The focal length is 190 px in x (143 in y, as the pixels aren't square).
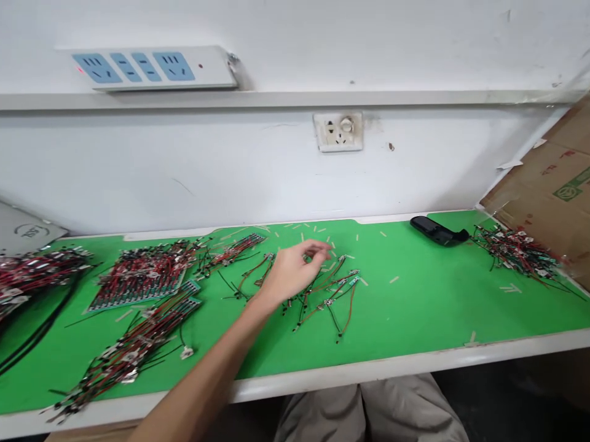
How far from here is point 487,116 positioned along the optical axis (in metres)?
0.27

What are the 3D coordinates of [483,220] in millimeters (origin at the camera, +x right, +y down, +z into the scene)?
(475, -2, 382)

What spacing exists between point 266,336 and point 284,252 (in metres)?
0.17

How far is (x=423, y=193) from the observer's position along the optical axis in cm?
44.2

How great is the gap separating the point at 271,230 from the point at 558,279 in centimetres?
61.0

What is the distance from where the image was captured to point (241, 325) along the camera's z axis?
27.0cm

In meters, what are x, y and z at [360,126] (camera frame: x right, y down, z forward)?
(0.115, -0.228, 0.331)

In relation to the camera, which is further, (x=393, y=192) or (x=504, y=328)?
(x=393, y=192)

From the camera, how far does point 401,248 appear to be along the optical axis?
1.236 feet

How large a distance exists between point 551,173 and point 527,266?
0.26 metres

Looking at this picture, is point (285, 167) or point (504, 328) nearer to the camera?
point (504, 328)

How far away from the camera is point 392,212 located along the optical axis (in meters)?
0.50

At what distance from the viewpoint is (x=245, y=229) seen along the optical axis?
0.54 metres

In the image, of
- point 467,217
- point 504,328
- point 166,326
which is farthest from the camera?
point 467,217

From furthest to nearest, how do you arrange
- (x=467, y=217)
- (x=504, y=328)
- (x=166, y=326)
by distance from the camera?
(x=467, y=217), (x=166, y=326), (x=504, y=328)

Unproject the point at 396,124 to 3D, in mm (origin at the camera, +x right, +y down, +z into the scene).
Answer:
(183, -242, 322)

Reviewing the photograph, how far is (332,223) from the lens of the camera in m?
0.50

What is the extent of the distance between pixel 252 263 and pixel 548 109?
70.3 centimetres

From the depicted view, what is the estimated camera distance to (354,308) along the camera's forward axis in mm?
309

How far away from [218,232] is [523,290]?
0.66m

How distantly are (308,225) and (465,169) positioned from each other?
0.43 metres

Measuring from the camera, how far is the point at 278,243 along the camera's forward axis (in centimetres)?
47.7

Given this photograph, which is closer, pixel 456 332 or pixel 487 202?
pixel 456 332
